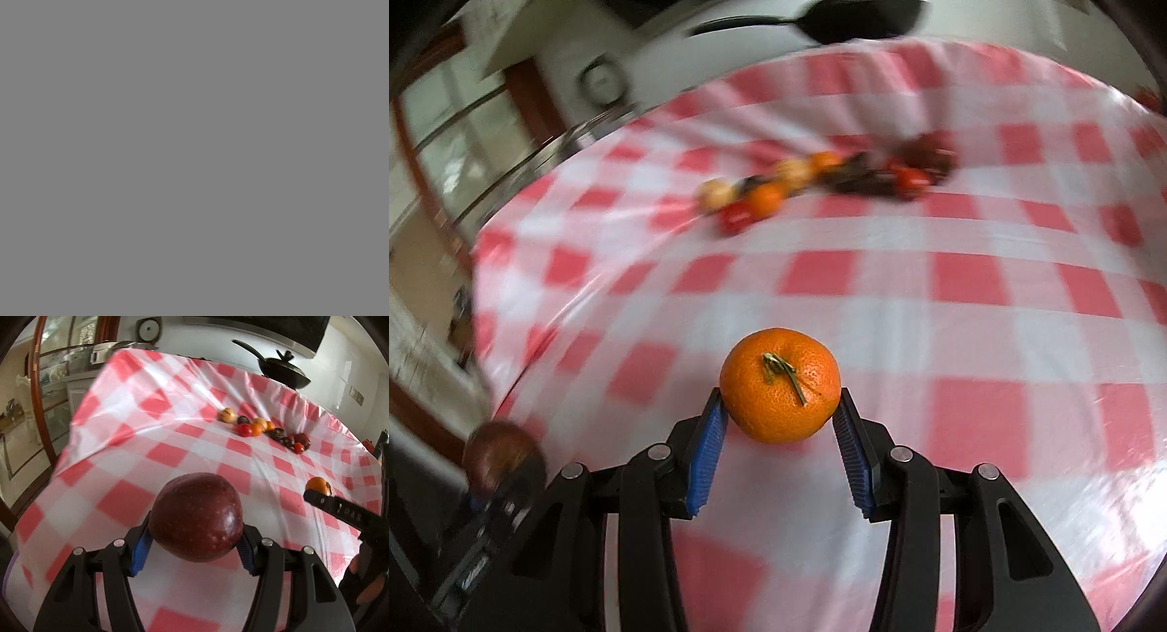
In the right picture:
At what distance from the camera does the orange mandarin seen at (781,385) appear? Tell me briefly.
About 107 millimetres from the camera.
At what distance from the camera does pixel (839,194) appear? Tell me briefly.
About 305 millimetres from the camera.
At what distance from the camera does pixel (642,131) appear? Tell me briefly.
About 377 millimetres from the camera.
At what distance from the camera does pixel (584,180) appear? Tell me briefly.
About 314 millimetres from the camera.
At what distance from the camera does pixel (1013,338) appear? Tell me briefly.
About 136 millimetres from the camera.
